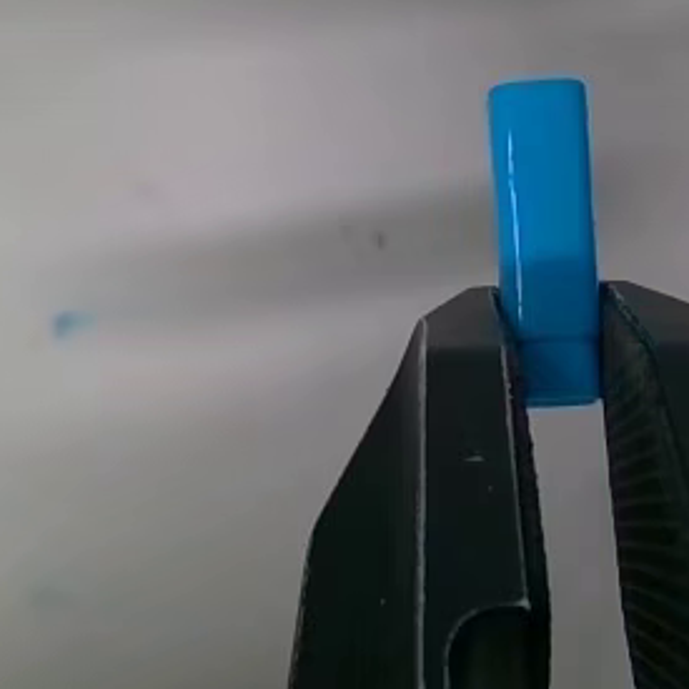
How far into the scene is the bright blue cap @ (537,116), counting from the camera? 9.7 cm
